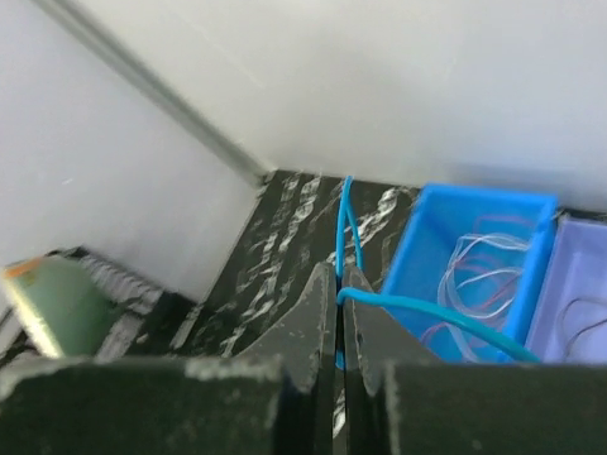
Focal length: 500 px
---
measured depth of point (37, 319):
54 cm
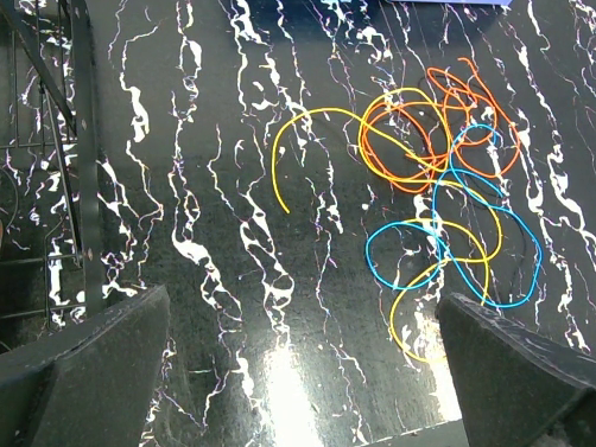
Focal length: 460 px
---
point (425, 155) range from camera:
45 cm
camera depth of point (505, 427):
10 cm
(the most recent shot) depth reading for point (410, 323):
40 cm
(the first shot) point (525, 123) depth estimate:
47 cm
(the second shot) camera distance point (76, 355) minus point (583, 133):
-43 cm
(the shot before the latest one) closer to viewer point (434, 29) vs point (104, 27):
point (434, 29)
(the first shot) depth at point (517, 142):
50 cm
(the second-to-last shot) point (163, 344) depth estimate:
85 cm
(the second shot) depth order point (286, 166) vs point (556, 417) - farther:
point (286, 166)
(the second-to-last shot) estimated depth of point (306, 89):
60 cm
